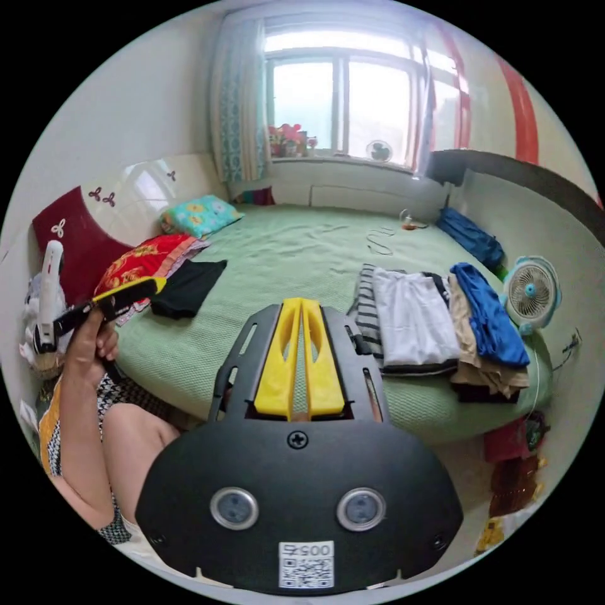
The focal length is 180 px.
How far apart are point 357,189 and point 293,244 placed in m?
0.968

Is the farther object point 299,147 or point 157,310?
point 299,147

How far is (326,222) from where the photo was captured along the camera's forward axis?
104.4 centimetres

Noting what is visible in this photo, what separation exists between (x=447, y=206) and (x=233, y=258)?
1790 mm

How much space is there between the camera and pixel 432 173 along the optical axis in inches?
34.98

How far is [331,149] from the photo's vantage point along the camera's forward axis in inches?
45.73

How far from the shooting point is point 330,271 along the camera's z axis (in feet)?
1.946

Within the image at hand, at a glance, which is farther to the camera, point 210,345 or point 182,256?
point 182,256

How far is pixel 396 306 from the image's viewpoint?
1.300 ft

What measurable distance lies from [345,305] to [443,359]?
27.8 centimetres

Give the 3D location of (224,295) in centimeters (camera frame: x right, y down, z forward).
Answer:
(-24.1, -3.3, 50.3)

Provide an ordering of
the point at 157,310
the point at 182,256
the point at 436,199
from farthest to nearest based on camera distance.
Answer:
the point at 436,199 > the point at 182,256 > the point at 157,310

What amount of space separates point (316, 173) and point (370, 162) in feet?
1.490

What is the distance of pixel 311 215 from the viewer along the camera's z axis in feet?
3.744

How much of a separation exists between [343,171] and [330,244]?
3.000 ft

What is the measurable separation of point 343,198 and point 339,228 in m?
0.572

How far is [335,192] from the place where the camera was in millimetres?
1281

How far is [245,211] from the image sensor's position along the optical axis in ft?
4.136

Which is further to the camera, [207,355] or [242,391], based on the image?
[207,355]

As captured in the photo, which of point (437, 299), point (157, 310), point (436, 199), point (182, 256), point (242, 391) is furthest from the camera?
point (436, 199)

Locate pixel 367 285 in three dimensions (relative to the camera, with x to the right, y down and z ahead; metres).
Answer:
(0.177, -0.059, 0.477)

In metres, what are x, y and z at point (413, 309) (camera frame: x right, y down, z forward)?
(0.266, 0.006, 0.383)

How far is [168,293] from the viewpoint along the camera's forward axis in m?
0.493
